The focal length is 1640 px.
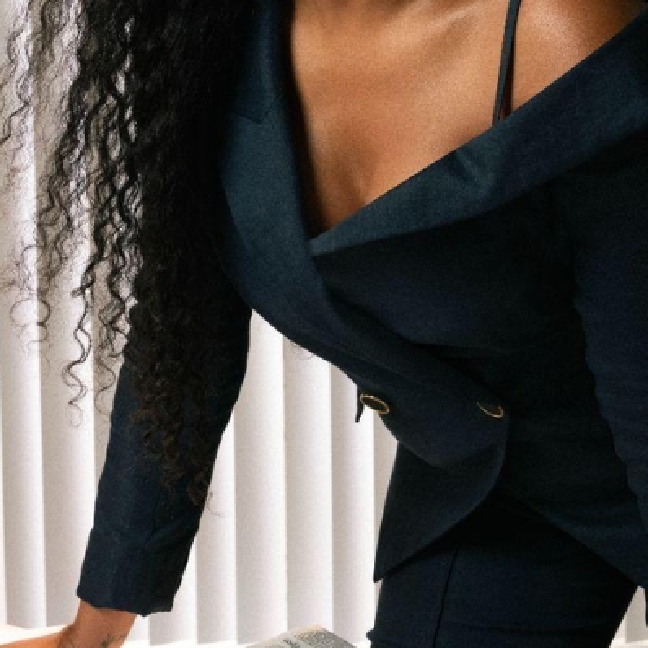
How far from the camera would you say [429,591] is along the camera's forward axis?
157 cm

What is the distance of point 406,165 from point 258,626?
67.2 inches

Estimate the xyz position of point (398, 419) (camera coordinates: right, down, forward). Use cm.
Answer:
(7, 8, 148)

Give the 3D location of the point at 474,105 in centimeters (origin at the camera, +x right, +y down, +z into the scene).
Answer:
(12, -17, 127)

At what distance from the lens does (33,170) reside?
271 cm

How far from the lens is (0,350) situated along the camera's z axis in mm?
2760

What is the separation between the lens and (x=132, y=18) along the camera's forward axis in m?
1.44

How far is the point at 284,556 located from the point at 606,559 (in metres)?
1.41

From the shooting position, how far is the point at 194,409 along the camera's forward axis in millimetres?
1489

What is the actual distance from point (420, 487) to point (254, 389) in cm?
124

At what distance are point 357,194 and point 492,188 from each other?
19cm

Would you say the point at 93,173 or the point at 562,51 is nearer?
the point at 562,51

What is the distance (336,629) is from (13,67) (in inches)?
61.6

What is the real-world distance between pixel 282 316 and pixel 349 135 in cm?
17

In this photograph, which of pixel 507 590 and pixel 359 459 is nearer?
pixel 507 590

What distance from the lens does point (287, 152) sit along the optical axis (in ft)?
4.43

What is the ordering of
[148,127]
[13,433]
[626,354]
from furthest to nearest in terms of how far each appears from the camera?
[13,433], [148,127], [626,354]

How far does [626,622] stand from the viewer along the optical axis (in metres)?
2.94

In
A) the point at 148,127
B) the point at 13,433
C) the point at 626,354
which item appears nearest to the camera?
the point at 626,354

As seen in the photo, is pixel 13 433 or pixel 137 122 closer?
pixel 137 122

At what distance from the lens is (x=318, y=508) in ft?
9.42

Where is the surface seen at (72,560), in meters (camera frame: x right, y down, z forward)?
(-0.43, 0.40, 2.85)

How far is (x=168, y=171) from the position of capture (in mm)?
1411
